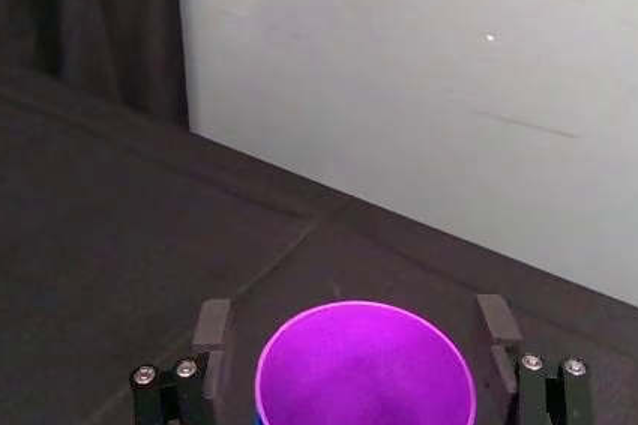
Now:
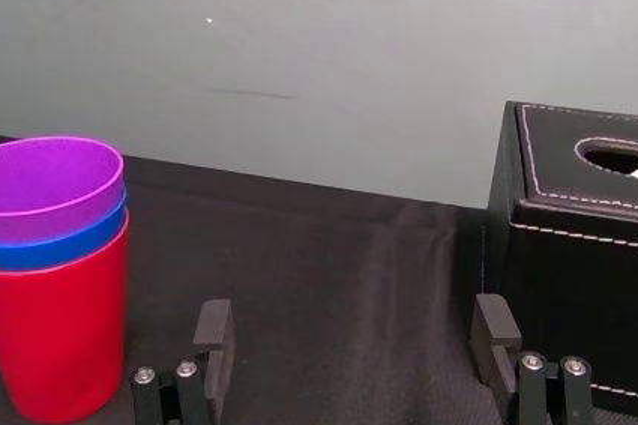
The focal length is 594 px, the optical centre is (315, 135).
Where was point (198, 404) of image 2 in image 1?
on the gripper
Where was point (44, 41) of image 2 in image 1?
[311, 39]
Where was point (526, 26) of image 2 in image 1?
out of view
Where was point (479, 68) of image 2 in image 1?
out of view
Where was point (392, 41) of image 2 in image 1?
out of view
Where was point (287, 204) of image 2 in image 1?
[598, 333]
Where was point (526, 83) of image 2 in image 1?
out of view
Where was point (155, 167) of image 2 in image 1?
[433, 239]
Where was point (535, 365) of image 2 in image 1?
on the gripper
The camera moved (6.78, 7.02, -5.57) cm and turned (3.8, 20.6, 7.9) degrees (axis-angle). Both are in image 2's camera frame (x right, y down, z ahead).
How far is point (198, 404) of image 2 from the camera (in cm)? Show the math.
Match in image 1: it moves with the camera, so can't triangulate
Depth by eye ≈ 14.5 cm
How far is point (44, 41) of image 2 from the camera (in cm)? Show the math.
Match in image 1: (311, 39)
Lens distortion: small
With the camera's turn undone = (311, 39) rotated by (-3.8, -20.6, -7.9) degrees = (77, 91)
Disparity in y = 91 - 41 = 50 px
Pixels from centre = 91 - 135 = -44 px
Depth = (focal length × move down - pixels from centre × move ahead) / disparity = (594 × 7.02 - (-44) × (-5.57)) / 50 = (4169.88 - 245.08) / 50 = 3924.8 / 50 = 78.5 cm
